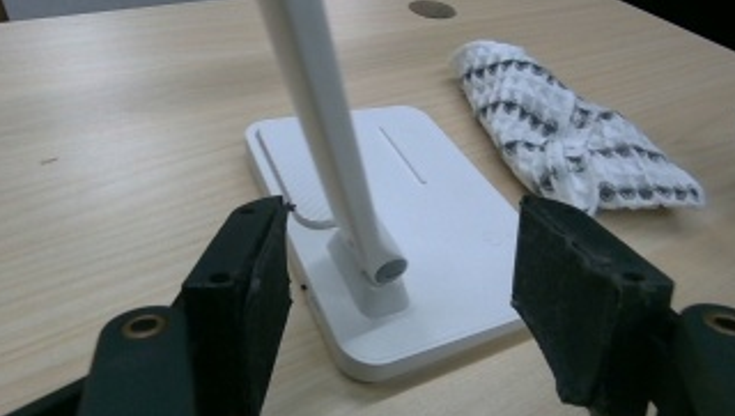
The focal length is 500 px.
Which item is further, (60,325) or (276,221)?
(60,325)

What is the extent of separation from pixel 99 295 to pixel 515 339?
185 mm

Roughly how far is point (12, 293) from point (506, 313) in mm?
214

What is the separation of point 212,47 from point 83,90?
0.11 m

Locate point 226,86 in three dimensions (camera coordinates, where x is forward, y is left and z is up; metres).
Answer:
(0.357, 0.102, 0.088)

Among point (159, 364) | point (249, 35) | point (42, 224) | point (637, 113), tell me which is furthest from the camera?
point (249, 35)

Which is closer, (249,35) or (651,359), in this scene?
(651,359)

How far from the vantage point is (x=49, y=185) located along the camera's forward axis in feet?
0.86

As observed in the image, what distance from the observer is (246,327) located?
74 mm

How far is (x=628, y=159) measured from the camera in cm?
29.4

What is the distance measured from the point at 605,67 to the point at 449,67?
0.15 metres

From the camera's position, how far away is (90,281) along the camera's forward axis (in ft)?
0.73

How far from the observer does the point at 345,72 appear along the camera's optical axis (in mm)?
391

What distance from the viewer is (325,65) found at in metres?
0.13

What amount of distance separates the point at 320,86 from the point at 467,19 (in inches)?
16.35

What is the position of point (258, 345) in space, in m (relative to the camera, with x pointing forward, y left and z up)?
(0.080, 0.017, -0.022)

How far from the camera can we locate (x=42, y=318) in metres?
0.21

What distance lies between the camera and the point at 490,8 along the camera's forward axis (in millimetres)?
531

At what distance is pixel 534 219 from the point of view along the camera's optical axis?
98mm

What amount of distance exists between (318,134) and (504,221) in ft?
0.48

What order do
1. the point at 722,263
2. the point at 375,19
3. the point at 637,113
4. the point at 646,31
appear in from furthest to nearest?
1. the point at 646,31
2. the point at 375,19
3. the point at 637,113
4. the point at 722,263

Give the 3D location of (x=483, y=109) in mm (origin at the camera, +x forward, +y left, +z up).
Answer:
(330, -77, 66)

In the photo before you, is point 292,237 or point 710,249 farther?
point 710,249
